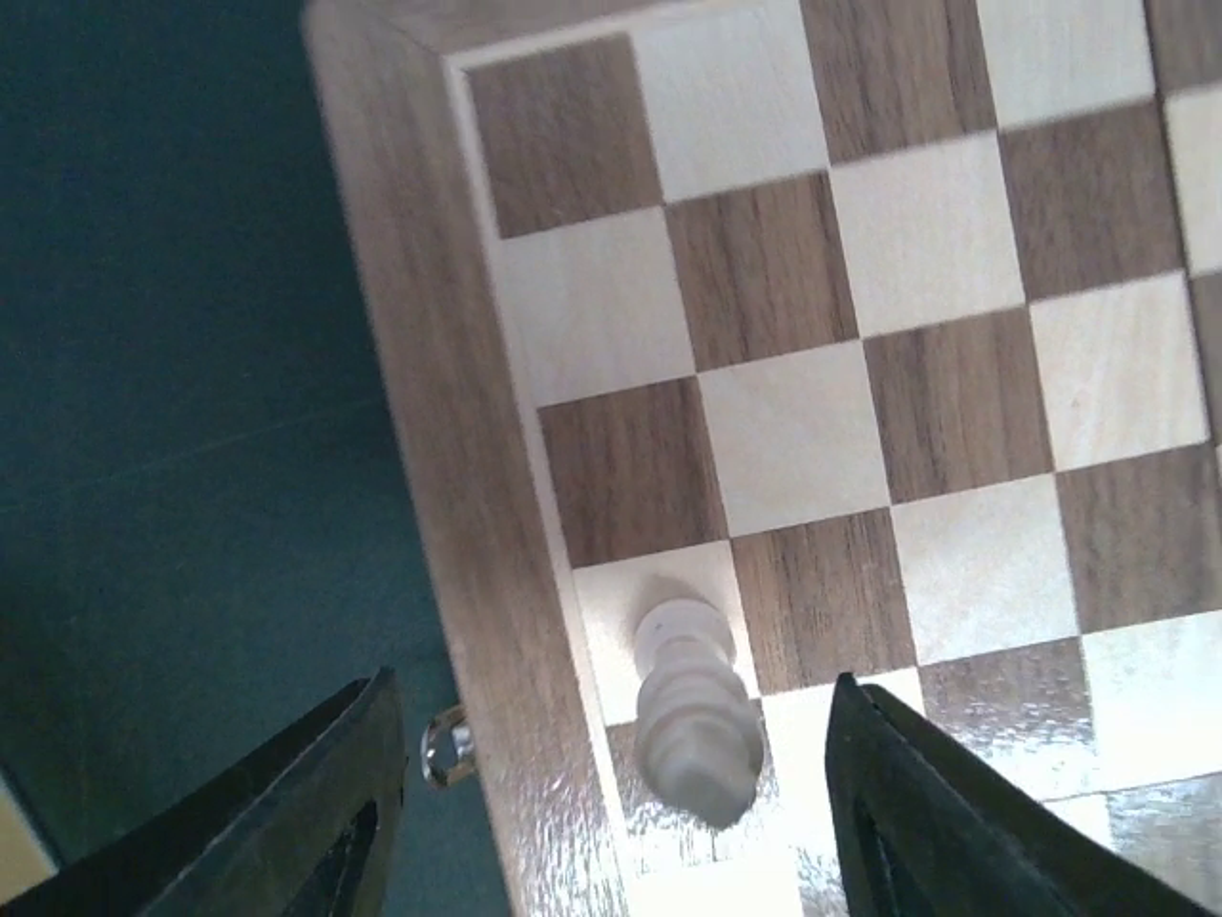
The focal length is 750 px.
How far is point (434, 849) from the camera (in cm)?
16.9
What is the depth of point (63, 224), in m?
0.16
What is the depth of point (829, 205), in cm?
13.2
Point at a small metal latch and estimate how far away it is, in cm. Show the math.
Location: (451, 721)
Endpoints: (447, 709), (447, 788)
Apparent size = 788 − 709 = 79 px
Actual size ≈ 1.6 cm
Depth = focal length × actual size ÷ apparent size = 750 × 1.6 ÷ 79 = 15.2 cm
